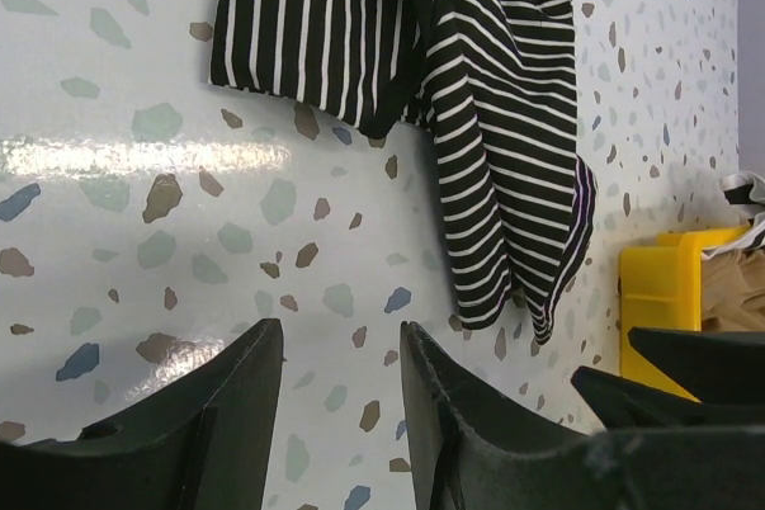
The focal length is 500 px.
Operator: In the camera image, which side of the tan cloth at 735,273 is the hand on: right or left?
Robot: Left.
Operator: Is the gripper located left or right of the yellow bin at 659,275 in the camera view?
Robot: Left.
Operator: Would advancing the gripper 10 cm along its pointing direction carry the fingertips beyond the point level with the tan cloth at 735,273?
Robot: No.
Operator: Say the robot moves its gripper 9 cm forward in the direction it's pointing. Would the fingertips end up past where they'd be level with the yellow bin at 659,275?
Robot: No.
